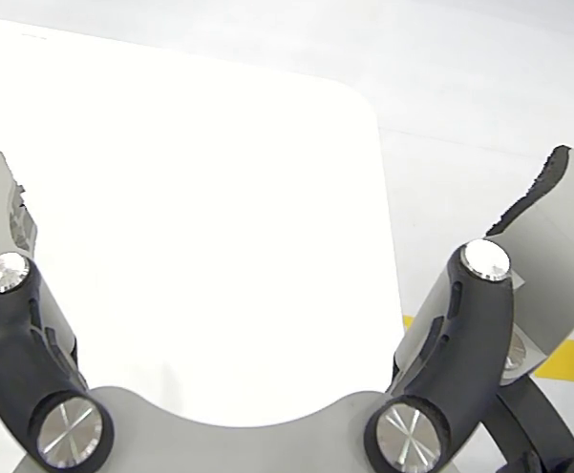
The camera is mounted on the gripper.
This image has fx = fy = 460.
Question: Need the closer of point (396, 59) and point (465, 325) to the camera. Reply in plain English.
Answer: Point (465, 325) is closer to the camera.

Question: Tell me the distance between point (490, 271) and point (331, 201). A rough figure will do. Reply in plain English.
Answer: It comes to 30 centimeters.

Question: Is it point (490, 271) or point (428, 253) that's farther from the camera? Reply in plain English.
Answer: Point (428, 253), I'd say.

Question: dist point (442, 19) to point (428, 253)? A rough figure will do. Reply in plain English.
Answer: Close to 117 centimeters.

